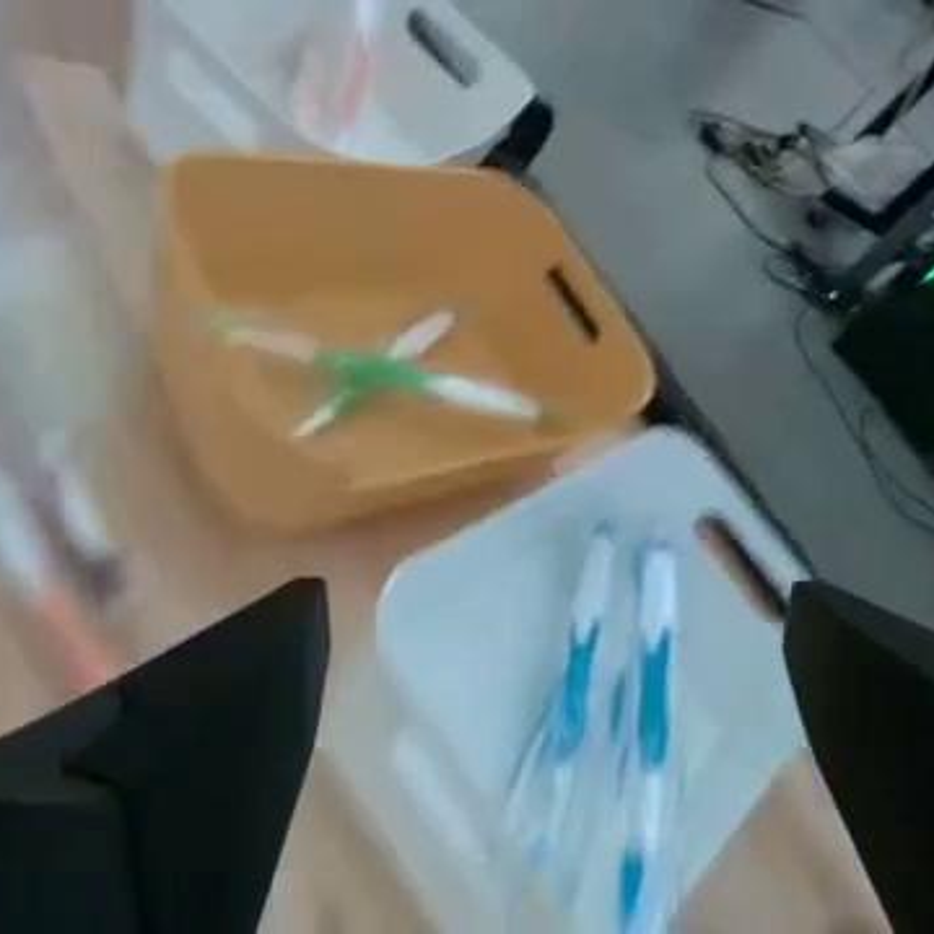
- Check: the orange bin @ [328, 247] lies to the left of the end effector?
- Yes
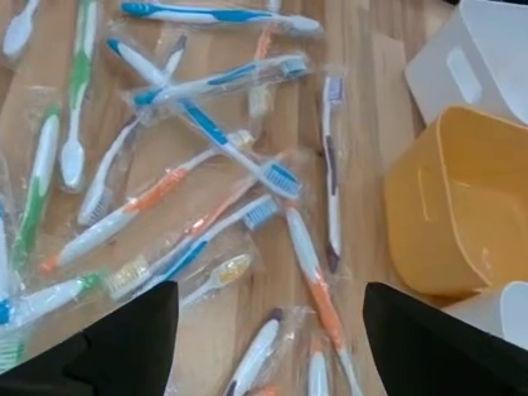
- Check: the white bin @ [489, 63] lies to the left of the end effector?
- No
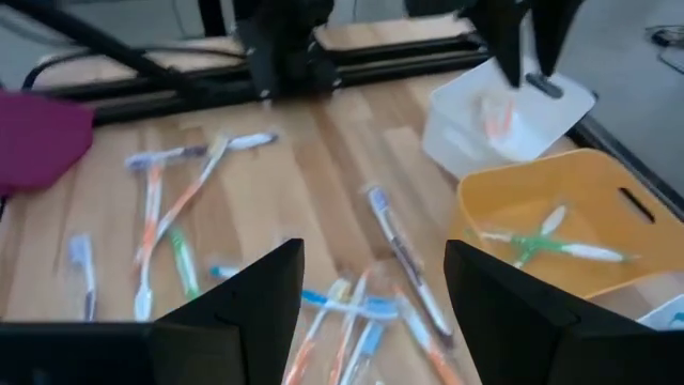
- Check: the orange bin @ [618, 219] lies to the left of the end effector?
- No
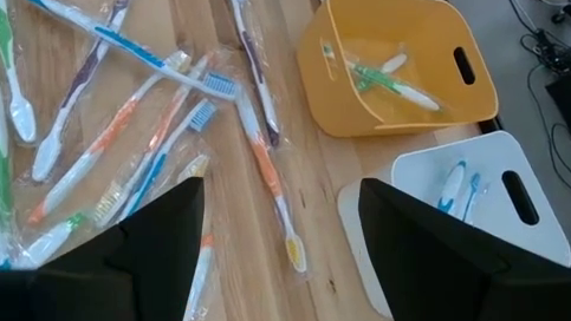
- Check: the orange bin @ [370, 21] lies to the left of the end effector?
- No
